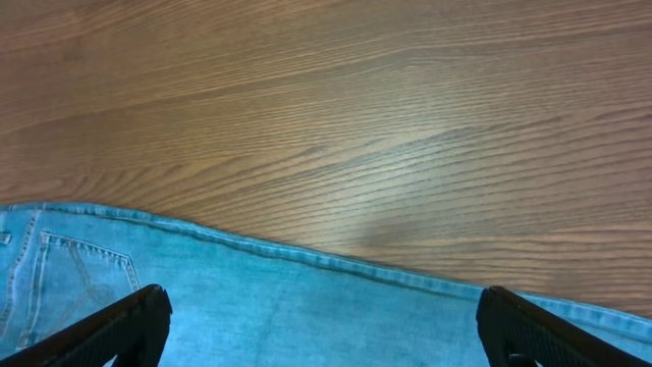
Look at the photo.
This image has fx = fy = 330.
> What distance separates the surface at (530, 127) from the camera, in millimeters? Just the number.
352
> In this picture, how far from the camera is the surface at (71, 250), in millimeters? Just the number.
420
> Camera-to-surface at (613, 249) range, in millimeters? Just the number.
327
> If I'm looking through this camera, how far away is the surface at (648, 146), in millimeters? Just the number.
330
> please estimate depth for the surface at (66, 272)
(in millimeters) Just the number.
425
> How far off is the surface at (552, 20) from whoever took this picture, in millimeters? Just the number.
358
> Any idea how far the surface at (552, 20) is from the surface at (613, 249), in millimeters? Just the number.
249
